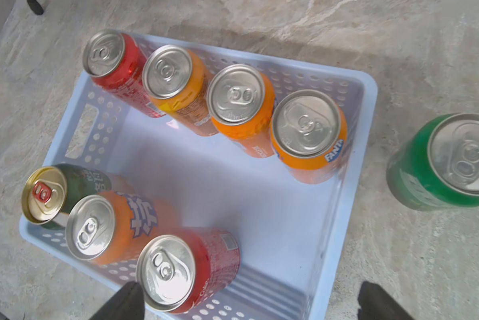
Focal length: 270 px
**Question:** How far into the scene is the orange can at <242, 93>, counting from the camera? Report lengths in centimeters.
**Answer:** 24.2 centimeters

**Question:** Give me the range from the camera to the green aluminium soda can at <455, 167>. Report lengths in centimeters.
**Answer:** 18.7 centimeters

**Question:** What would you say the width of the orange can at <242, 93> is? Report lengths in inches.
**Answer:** 2.3 inches

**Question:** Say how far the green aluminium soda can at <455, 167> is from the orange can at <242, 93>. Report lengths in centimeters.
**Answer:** 17.0 centimeters

